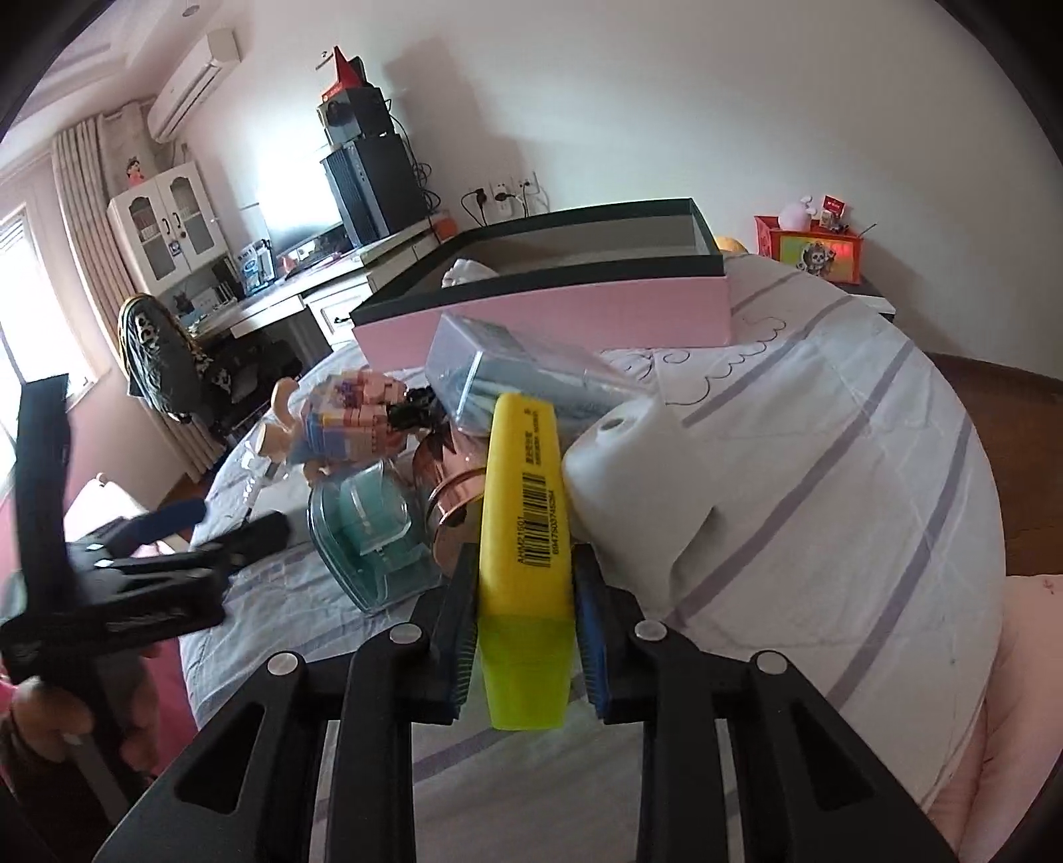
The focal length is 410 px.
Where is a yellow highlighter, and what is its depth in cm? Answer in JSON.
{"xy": [525, 621], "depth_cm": 9.2}
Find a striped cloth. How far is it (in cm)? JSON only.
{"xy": [850, 546], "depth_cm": 11.1}
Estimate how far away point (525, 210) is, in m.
1.275
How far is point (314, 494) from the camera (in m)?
0.145
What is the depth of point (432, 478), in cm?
14.9
